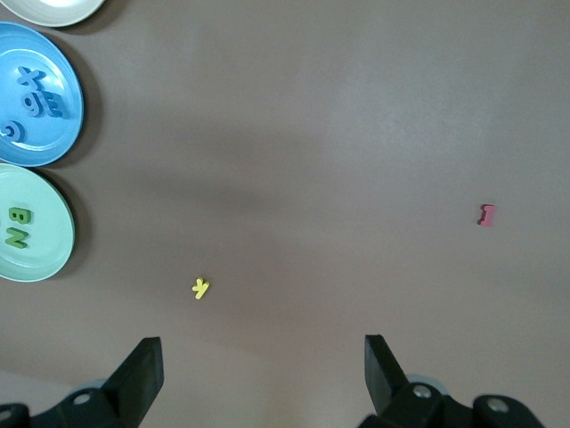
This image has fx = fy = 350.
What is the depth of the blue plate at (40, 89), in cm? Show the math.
Real size ≈ 18.2 cm
Edge pixels: (41, 36), (41, 165)
Size in the image = 165 - 36 = 129 px
Distance from the camera = focal length × real size / size in the image = 350 × 18.2 / 129 = 49.4 cm
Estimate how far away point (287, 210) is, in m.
0.533
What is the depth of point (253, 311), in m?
0.582
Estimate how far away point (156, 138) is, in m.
0.520
